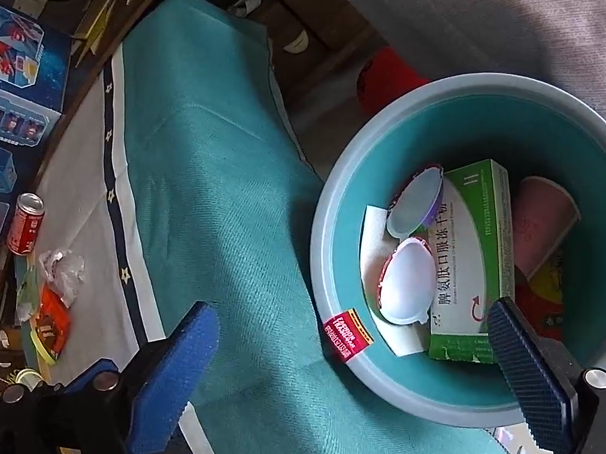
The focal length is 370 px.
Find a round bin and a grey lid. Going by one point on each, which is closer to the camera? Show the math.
Round bin: pixel (485, 84), depth ≈ 22.8 cm
Grey lid: pixel (416, 204), depth ≈ 30.4 cm
Comparison: 22.8 < 30.4
Answer: round bin
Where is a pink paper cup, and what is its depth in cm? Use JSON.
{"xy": [542, 219], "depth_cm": 29.3}
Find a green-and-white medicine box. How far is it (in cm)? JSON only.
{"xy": [470, 258], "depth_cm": 27.8}
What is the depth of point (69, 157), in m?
0.41
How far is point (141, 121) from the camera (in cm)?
31.8
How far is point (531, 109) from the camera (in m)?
0.23
